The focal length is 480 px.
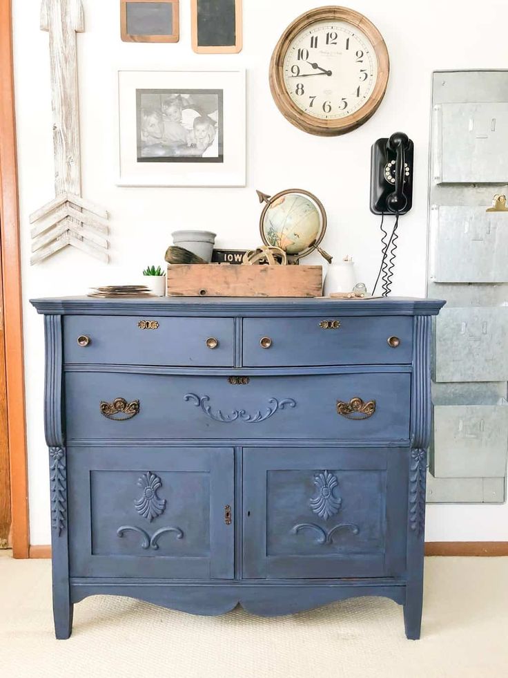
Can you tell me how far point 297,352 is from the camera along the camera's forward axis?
1506 mm

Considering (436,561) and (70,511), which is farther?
(436,561)

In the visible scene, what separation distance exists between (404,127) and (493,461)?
4.91 ft

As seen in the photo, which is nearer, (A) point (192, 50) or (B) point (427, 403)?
(B) point (427, 403)

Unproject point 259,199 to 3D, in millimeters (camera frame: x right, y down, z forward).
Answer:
(24, -579, 1984)

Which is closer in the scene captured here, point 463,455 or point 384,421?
point 384,421

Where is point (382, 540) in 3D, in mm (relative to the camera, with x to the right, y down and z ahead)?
(423, 663, 1578)

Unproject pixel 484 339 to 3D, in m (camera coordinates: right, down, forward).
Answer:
(1.00, 0.00, 2.07)

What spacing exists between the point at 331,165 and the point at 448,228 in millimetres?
560

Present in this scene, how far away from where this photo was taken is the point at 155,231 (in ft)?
6.71

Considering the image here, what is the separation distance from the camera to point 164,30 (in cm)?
195

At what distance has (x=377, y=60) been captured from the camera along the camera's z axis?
6.32 ft

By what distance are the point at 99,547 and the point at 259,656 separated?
2.06 feet

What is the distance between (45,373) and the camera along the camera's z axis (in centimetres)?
152

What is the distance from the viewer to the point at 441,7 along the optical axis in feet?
6.42

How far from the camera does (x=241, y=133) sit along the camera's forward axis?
1.98 meters

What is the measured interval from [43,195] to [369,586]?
77.3 inches

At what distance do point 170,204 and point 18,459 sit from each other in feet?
4.25

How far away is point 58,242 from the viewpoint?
2016mm

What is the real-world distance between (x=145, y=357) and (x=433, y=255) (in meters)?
1.30

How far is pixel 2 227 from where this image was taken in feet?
6.66
